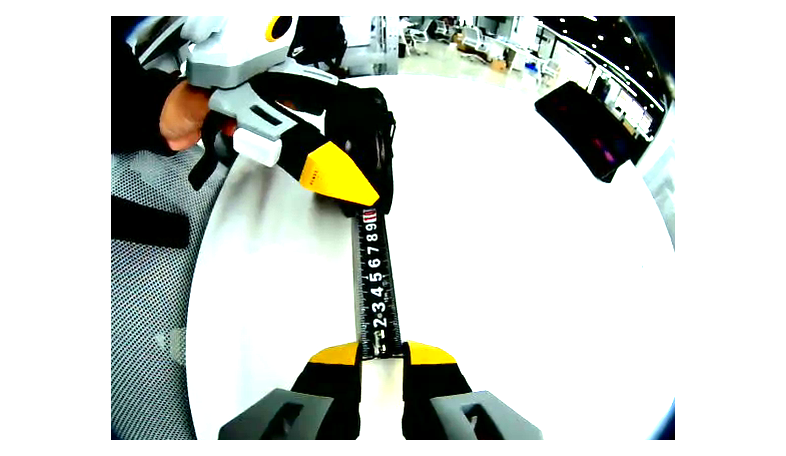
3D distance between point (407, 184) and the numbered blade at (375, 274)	10 cm
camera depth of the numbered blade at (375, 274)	12 cm
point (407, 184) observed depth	20 cm
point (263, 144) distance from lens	10 cm
